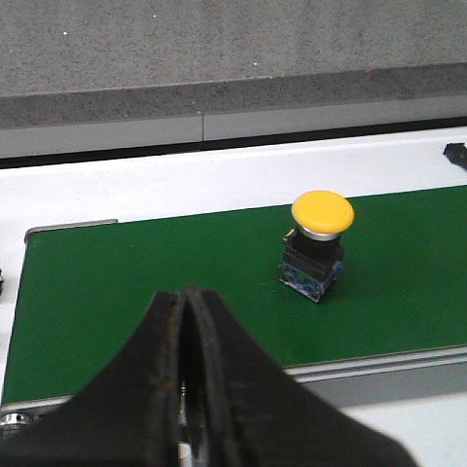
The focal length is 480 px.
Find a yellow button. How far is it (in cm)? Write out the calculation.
Pixel: (322, 211)
Edges: (292, 212), (353, 212)
Apparent span = 353 − 292 = 61 px
Physical span ≈ 3.8 cm
Depth = focal length × physical span ÷ apparent span = 480 × 3.8 ÷ 61 = 29.9 cm
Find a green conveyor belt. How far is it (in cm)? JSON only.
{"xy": [413, 291], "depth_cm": 34.6}
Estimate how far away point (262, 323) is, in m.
0.333
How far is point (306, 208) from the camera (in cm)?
31.1
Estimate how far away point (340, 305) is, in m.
0.340
